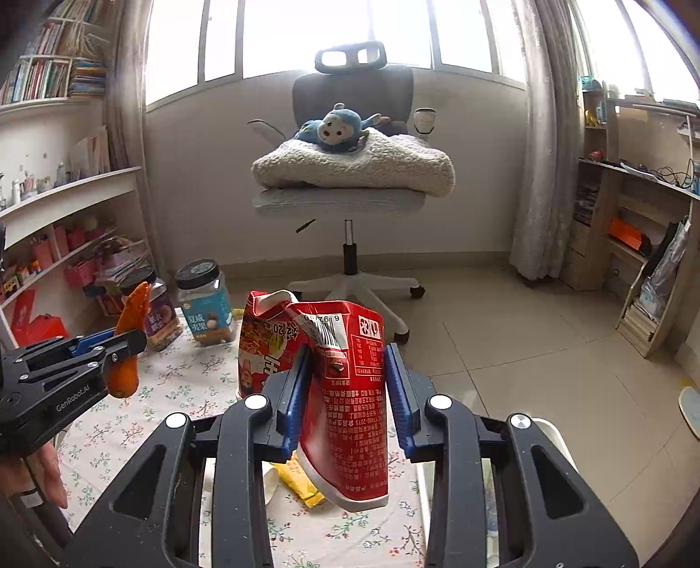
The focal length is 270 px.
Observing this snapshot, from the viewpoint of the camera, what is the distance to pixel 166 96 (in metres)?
0.920

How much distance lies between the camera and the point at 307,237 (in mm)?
1347

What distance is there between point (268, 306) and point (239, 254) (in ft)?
4.425

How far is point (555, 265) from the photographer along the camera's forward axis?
1126 millimetres

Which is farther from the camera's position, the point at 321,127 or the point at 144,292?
the point at 321,127

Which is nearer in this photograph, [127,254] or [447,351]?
[447,351]

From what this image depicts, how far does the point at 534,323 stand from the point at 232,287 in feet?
4.744

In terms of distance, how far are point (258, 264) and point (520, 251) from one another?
138.5 centimetres

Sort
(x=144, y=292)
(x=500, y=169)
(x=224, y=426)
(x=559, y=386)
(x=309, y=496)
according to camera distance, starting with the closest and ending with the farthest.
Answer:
(x=224, y=426)
(x=144, y=292)
(x=309, y=496)
(x=559, y=386)
(x=500, y=169)

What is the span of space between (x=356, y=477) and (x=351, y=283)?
90.3 centimetres

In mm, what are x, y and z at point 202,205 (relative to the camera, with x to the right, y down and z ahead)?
(-770, -420, 1220)

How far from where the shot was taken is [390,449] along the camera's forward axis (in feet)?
0.991

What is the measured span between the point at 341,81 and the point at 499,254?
1.225m

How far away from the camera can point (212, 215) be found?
124.9 centimetres

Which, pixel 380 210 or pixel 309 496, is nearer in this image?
pixel 309 496

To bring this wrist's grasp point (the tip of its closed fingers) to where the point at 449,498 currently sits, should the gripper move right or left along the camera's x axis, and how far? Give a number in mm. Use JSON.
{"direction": "right", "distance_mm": 21}

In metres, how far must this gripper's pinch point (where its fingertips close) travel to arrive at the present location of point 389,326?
0.823

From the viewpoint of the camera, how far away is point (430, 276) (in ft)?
4.347

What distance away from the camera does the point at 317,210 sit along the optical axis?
26.08 inches

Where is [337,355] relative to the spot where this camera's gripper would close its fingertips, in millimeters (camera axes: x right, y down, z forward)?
(-6, -10, -30)

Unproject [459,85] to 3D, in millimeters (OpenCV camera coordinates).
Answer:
(550, -1007, 995)

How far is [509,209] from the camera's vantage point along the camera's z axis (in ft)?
4.217

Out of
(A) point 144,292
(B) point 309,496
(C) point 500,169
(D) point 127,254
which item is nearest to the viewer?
(A) point 144,292

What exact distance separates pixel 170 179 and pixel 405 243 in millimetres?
1318

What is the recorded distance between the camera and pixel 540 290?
3.715 feet

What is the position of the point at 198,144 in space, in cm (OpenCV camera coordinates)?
(-76.6, -71.6, 107.4)

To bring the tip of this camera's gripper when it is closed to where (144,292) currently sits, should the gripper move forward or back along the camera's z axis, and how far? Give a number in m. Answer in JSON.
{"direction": "forward", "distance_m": 0.027}
